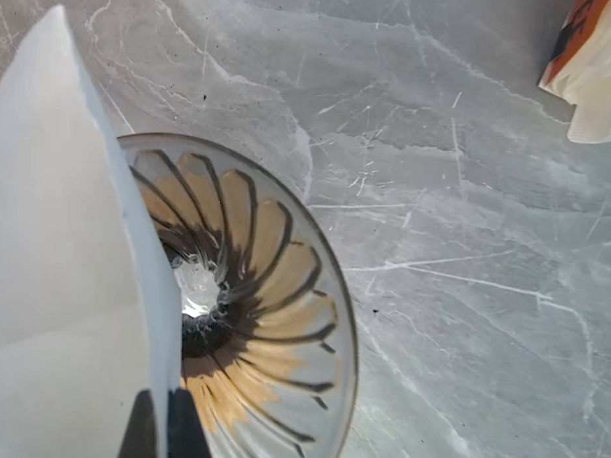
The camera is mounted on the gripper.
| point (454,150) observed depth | 0.332 metres |
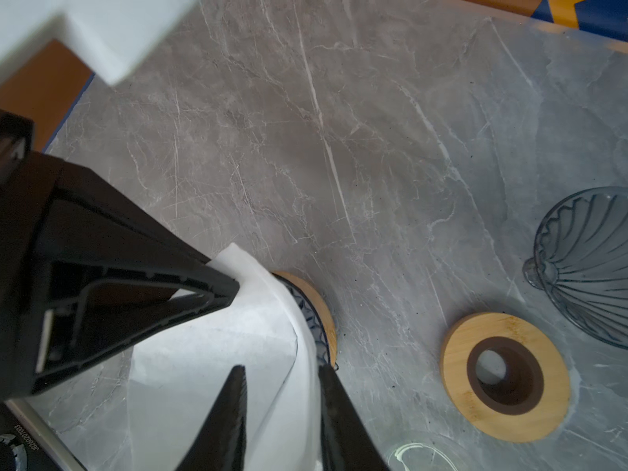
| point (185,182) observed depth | 0.349 metres |
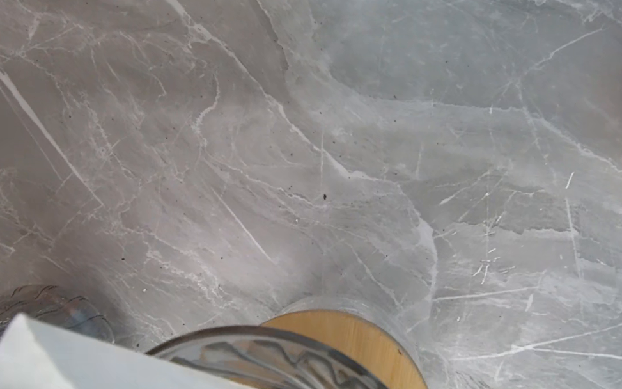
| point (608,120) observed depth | 0.274 metres |
